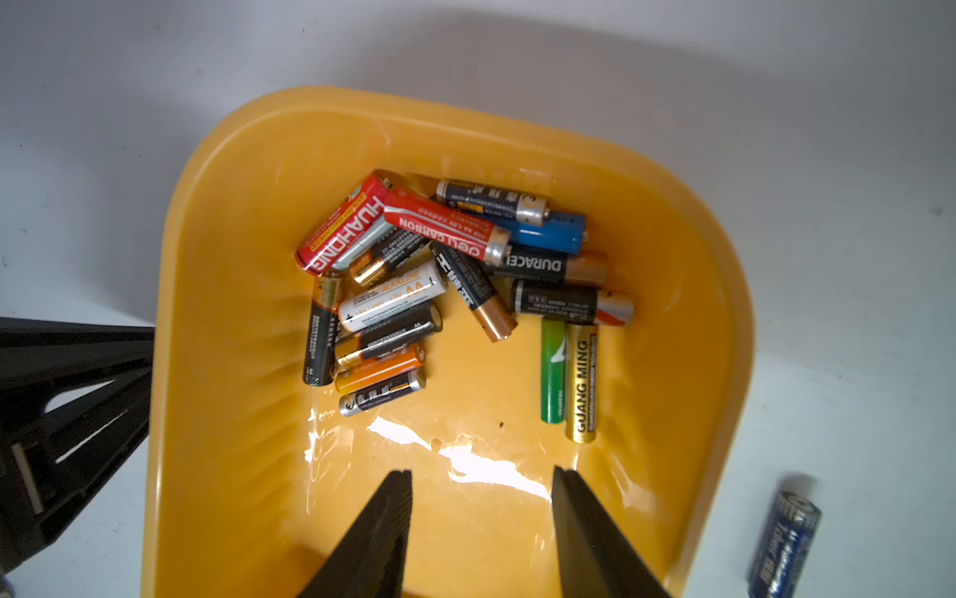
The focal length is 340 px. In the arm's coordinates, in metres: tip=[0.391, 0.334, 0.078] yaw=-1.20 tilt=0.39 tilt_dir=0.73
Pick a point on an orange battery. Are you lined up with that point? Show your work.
Orange battery: at (400, 362)
Going straight down, the gripper lands at: (497, 399)
Offset right in the image ≈ -0.044 m
Offset up in the image ≈ 0.017 m
Image right, in the arm's axes = (cos(yaw), sin(yaw)) = (cos(-1.20), sin(-1.20)) = (0.362, -0.932)
Image up, in the arm's axes = (-sin(yaw), cos(yaw)) = (0.932, 0.362)
Move = offset right × image right + offset up × image up = -0.044 × (0.362, -0.932) + 0.017 × (0.932, 0.362) = (0.000, 0.047) m
Target = tip + move = (0.391, 0.334) + (0.000, 0.047) = (0.391, 0.381) m
Length of the move = √(0.000² + 0.047²) = 0.047 m
Lined up (within 0.02 m)? 0.047 ≥ 0.02, so no
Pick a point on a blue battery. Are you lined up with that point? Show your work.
Blue battery: at (562, 235)
Going straight down, the gripper lands at: (497, 399)
Offset right in the image ≈ 0.025 m
Offset up in the image ≈ 0.070 m
Image right, in the arm's axes = (cos(yaw), sin(yaw)) = (cos(-1.20), sin(-1.20)) = (0.362, -0.932)
Image up, in the arm's axes = (-sin(yaw), cos(yaw)) = (0.932, 0.362)
Move = offset right × image right + offset up × image up = 0.025 × (0.362, -0.932) + 0.070 × (0.932, 0.362) = (0.074, 0.002) m
Target = tip + move = (0.391, 0.334) + (0.074, 0.002) = (0.465, 0.336) m
Length of the move = √(0.074² + 0.002²) = 0.074 m
Lined up (within 0.02 m)? 0.074 ≥ 0.02, so no
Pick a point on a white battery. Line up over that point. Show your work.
White battery: at (419, 285)
Going straight down, the gripper lands at: (497, 399)
Offset right in the image ≈ -0.033 m
Offset up in the image ≈ 0.050 m
Image right, in the arm's axes = (cos(yaw), sin(yaw)) = (cos(-1.20), sin(-1.20)) = (0.362, -0.932)
Image up, in the arm's axes = (-sin(yaw), cos(yaw)) = (0.932, 0.362)
Move = offset right × image right + offset up × image up = -0.033 × (0.362, -0.932) + 0.050 × (0.932, 0.362) = (0.035, 0.049) m
Target = tip + move = (0.391, 0.334) + (0.035, 0.049) = (0.426, 0.383) m
Length of the move = √(0.035² + 0.049²) = 0.060 m
Already lined up (within 0.02 m)? 0.060 ≥ 0.02, so no
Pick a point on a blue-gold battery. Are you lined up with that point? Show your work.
Blue-gold battery: at (788, 534)
Going straight down, the gripper lands at: (497, 399)
Offset right in the image ≈ 0.122 m
Offset up in the image ≈ -0.043 m
Image right, in the arm's axes = (cos(yaw), sin(yaw)) = (cos(-1.20), sin(-1.20)) = (0.362, -0.932)
Image up, in the arm's axes = (-sin(yaw), cos(yaw)) = (0.932, 0.362)
Move = offset right × image right + offset up × image up = 0.122 × (0.362, -0.932) + (-0.043) × (0.932, 0.362) = (0.004, -0.129) m
Target = tip + move = (0.391, 0.334) + (0.004, -0.129) = (0.395, 0.205) m
Length of the move = √(0.004² + (-0.129)²) = 0.129 m
Lined up (within 0.02 m)? 0.129 ≥ 0.02, so no
